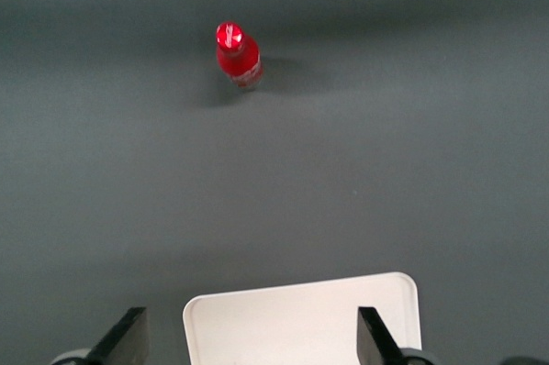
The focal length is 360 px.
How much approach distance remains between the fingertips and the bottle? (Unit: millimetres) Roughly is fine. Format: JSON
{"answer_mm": 249}

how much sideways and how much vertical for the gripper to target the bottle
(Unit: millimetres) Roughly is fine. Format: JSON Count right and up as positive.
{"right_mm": -28, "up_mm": 176}

